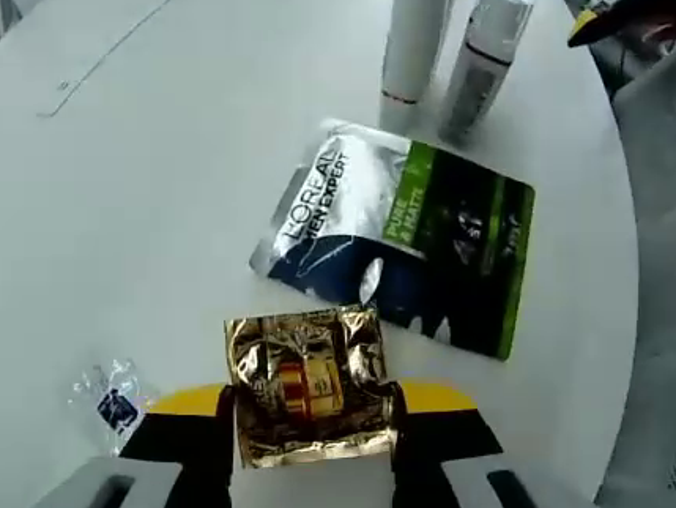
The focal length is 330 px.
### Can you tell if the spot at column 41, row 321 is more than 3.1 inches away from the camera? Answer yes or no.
yes

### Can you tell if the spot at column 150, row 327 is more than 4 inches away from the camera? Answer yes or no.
yes

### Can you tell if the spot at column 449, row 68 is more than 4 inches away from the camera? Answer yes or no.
yes

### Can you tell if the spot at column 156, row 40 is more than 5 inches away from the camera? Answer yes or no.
yes

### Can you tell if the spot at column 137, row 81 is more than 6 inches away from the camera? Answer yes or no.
yes

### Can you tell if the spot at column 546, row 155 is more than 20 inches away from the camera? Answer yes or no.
no

